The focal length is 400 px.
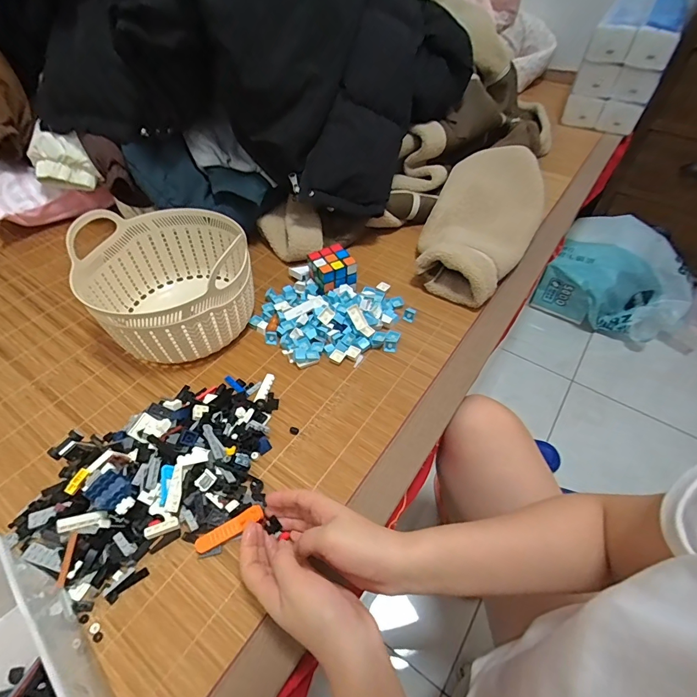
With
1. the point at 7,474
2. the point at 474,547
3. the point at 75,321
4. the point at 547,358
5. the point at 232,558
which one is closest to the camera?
the point at 474,547

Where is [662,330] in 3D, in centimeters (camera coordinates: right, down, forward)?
(98.8, -5.6, 125.1)

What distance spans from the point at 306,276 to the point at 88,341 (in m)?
0.35

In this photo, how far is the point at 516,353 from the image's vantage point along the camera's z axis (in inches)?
46.66

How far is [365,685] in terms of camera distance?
0.959 ft

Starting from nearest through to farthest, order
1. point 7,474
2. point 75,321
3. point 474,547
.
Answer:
1. point 474,547
2. point 7,474
3. point 75,321

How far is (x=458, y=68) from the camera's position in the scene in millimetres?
803

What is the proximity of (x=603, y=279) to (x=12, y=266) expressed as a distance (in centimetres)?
141.3

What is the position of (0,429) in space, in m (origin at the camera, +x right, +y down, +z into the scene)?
(-0.441, 0.103, 0.503)

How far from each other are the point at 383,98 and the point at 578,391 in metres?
0.92

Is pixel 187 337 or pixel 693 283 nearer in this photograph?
pixel 187 337

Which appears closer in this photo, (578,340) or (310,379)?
(310,379)

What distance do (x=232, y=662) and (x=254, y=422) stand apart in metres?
0.23

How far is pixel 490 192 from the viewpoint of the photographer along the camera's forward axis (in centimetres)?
75.4

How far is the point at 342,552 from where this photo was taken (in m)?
0.33

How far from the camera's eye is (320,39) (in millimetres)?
648

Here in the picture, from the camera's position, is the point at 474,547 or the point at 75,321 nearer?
the point at 474,547

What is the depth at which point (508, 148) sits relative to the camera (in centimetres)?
78.2

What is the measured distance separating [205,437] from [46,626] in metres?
0.21

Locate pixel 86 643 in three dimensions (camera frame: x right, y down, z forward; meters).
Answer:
(-0.238, 0.268, 0.361)

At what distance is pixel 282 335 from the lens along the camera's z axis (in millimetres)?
599

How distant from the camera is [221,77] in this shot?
1.833ft

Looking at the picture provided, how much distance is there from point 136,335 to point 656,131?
4.592 feet
